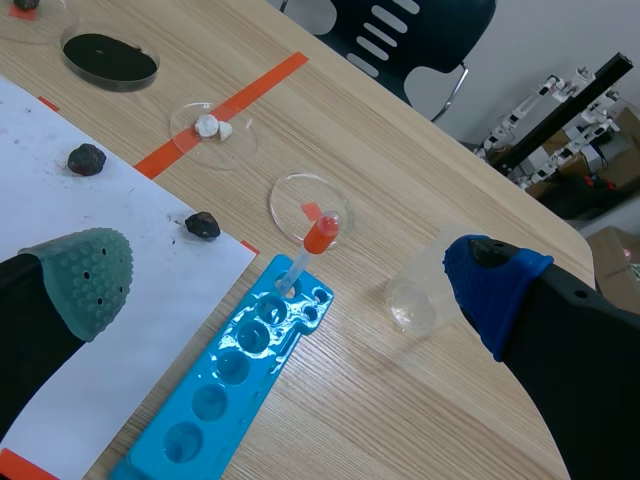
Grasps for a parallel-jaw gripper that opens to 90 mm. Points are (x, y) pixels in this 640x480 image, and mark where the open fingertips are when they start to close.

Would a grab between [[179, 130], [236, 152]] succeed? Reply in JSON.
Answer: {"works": false, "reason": "slips"}

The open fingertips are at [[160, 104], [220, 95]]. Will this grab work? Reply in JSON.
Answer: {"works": false, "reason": "misses"}

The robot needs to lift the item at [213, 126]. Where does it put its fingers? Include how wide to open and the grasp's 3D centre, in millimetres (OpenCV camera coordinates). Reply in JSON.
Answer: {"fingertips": [[191, 115], [232, 146]], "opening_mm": 53, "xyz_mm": [-116, -109, 398]}

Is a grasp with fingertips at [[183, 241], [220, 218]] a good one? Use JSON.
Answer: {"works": true}

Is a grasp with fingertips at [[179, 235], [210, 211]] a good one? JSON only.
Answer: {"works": true}

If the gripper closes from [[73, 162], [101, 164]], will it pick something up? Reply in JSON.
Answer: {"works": false, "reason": "too_narrow"}

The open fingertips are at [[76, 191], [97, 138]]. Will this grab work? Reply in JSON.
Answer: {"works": true}

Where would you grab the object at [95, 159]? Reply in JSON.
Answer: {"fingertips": [[52, 162], [119, 164]]}

